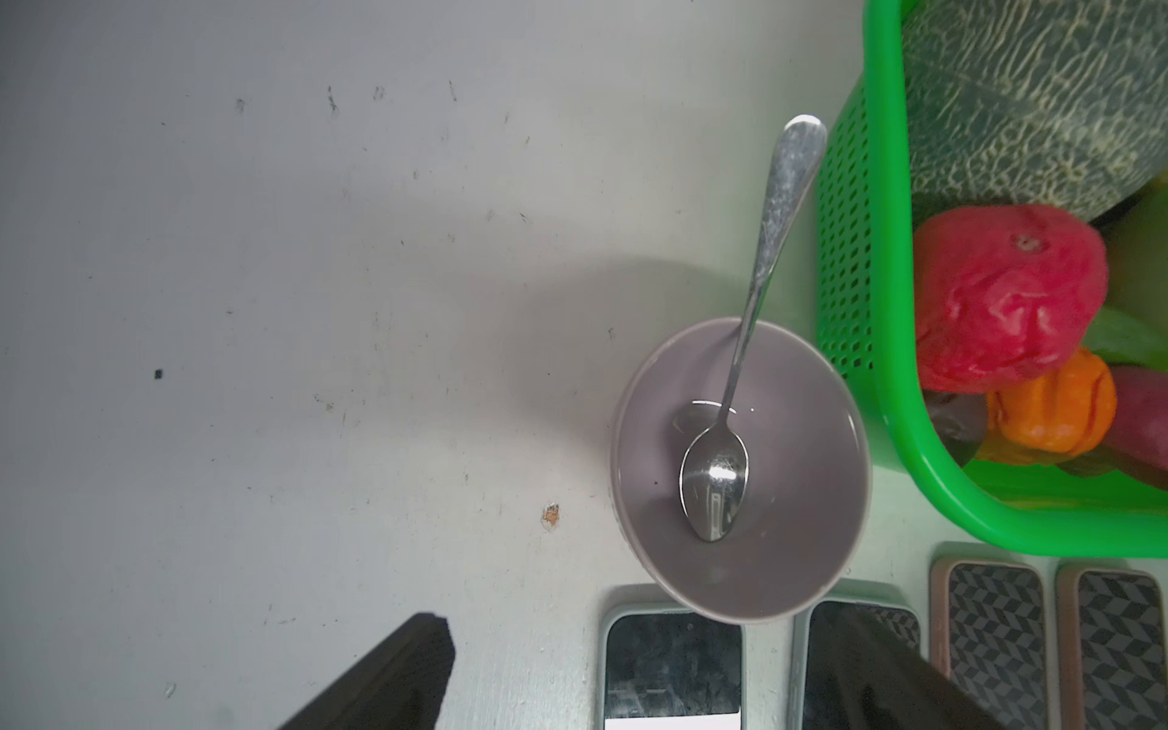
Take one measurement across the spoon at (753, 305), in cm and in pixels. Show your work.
Physical size ≈ 16.8 cm
Endpoints: (699, 536), (798, 116)
Size in the image = √((798 − 699)² + (536 − 116)²) = 432 px
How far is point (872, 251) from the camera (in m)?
0.174
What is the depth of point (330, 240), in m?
0.217
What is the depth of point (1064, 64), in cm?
16.5
